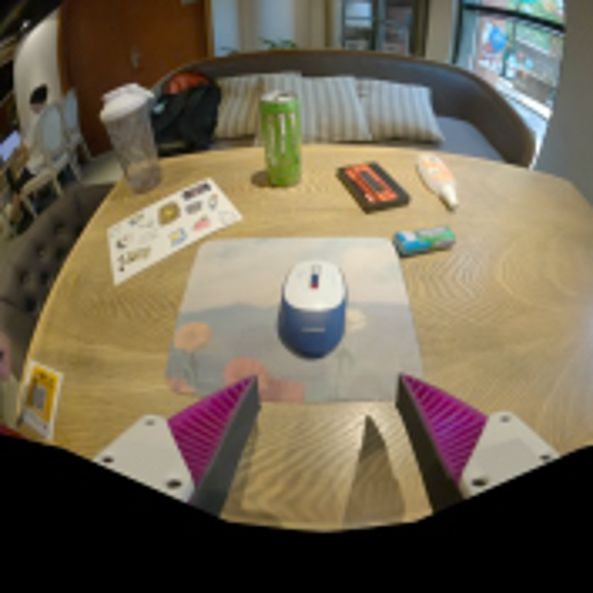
Input: Tell me which of pixel (330, 135) and pixel (520, 433) sits nearer to the lens. Tell me briefly.
Output: Looking at pixel (330, 135) and pixel (520, 433), what sits nearer the lens is pixel (520, 433).
Input: Work out which of pixel (504, 430) and pixel (135, 346) is closer to the camera. Tell me briefly.
Output: In the depth comparison of pixel (504, 430) and pixel (135, 346), the closer one is pixel (504, 430).
Input: Tell me how far into the scene pixel (229, 35) sits, measured from the camera. Tell me briefly.
Output: From the lens, pixel (229, 35) is about 186.2 centimeters away.
